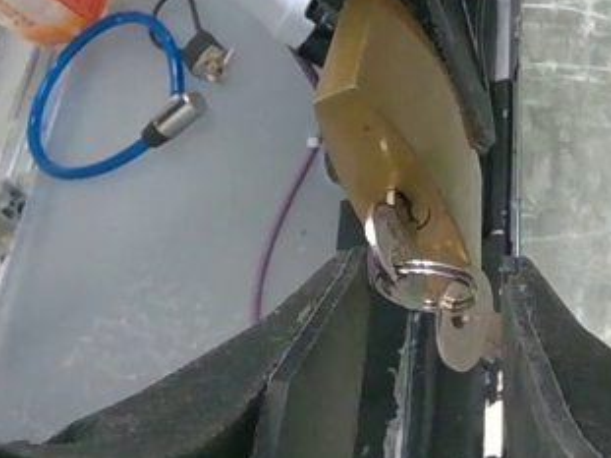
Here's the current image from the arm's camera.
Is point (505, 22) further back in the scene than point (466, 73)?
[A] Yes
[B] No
A
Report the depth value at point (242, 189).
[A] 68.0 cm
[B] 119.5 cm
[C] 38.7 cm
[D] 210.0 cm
A
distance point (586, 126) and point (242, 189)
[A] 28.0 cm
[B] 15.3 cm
A
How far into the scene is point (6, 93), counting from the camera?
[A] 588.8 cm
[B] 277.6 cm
B
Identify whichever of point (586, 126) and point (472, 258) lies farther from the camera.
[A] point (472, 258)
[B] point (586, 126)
B
